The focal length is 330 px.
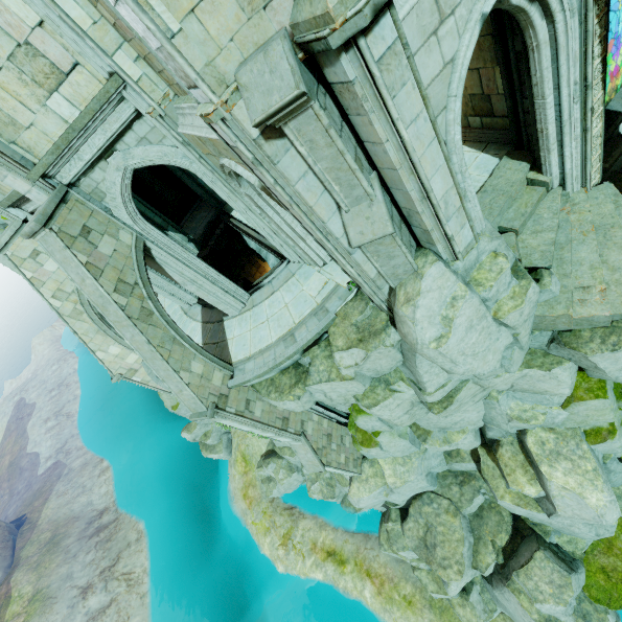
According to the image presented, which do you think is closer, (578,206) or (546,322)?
(546,322)

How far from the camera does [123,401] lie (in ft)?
158

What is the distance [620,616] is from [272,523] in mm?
19097

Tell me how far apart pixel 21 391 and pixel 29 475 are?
23486 millimetres

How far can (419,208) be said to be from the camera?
5589 mm

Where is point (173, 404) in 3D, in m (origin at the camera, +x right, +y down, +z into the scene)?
(-10.90, 7.36, 26.89)

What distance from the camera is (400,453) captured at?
15165 millimetres

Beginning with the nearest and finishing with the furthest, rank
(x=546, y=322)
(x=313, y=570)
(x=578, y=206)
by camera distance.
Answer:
(x=546, y=322) < (x=578, y=206) < (x=313, y=570)

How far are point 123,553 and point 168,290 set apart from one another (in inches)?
1175

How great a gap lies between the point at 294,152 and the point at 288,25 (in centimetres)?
161

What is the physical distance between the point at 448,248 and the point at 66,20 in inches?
326

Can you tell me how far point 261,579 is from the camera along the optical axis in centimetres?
2449

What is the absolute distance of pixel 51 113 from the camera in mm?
7596

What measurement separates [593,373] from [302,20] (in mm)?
10774

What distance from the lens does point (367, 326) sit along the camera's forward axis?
9346 mm

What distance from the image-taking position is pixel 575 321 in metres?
7.35

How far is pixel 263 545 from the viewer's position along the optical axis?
24.2m

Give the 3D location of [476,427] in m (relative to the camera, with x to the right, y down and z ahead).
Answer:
(6.58, 4.60, 13.16)

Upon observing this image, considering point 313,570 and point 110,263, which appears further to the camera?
point 313,570

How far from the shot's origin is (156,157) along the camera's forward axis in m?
8.75

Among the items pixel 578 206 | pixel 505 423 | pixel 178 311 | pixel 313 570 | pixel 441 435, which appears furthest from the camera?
pixel 313 570

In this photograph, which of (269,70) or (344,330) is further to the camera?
(344,330)

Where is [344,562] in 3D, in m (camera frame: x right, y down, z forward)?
(2.06, 15.25, 20.35)
